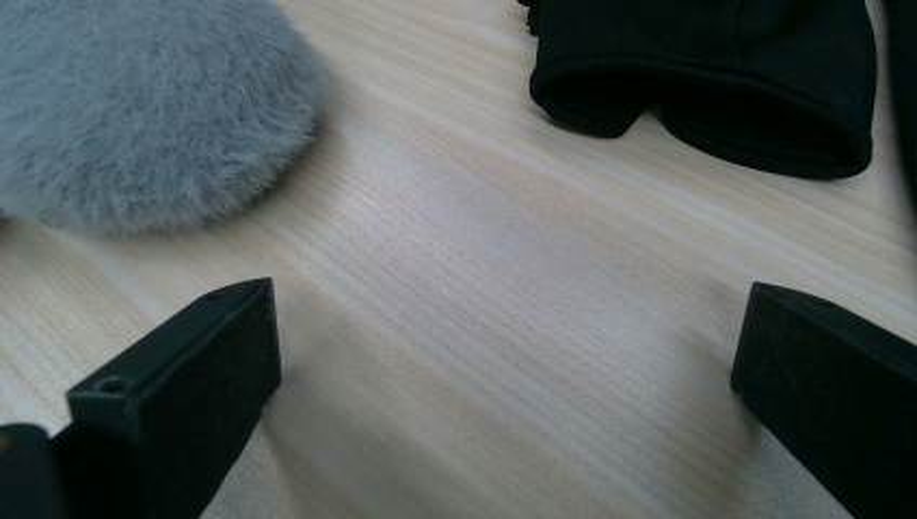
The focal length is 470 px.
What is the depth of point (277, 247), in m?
0.11
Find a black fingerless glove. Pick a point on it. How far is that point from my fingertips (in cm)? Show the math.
Where the fingertips would meet: pixel (494, 295), depth ≈ 11.2 cm
Black fingerless glove: pixel (753, 70), depth ≈ 10.8 cm
Forward = object depth − fingertip depth = 10.8 − 11.2 = -0.4 cm
Right of the fingertips ≈ 6.0 cm
Down from the fingertips ≈ -5.3 cm
Distance = √(forward² + right² + down²) = √((-0.4)² + 6.0² + (-5.3)²) = 8.0 cm
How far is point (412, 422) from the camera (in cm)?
9.4
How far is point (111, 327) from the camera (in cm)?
10.3
